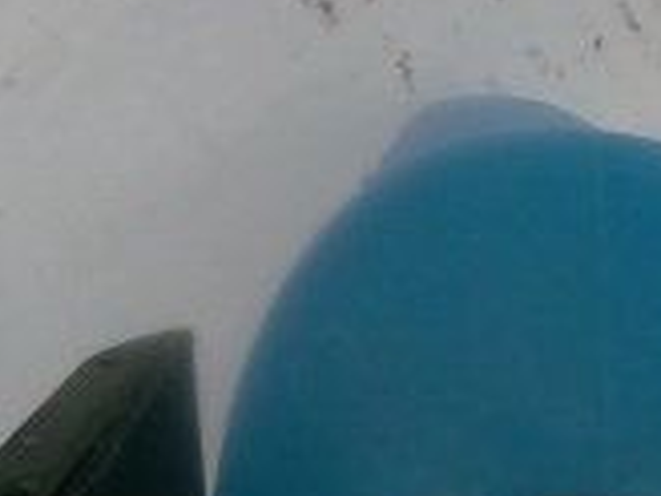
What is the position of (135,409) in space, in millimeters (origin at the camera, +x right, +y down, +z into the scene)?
(-20, 16, 89)

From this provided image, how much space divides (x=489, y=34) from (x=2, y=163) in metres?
0.128

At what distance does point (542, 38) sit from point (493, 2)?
0.015 m

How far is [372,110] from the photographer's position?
222 mm

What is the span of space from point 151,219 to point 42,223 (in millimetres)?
29

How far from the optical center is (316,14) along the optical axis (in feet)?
0.722

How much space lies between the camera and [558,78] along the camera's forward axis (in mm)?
216

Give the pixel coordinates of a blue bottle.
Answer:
(574, 409)

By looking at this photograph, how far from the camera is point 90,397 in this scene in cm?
9.0

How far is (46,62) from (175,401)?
0.155m

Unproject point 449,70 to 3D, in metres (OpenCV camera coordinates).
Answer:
(0.030, -0.043, 0.218)

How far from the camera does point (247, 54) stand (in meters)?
0.224

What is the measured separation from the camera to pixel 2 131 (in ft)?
0.768

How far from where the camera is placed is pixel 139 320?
23.7 centimetres

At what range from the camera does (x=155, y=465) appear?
91 mm
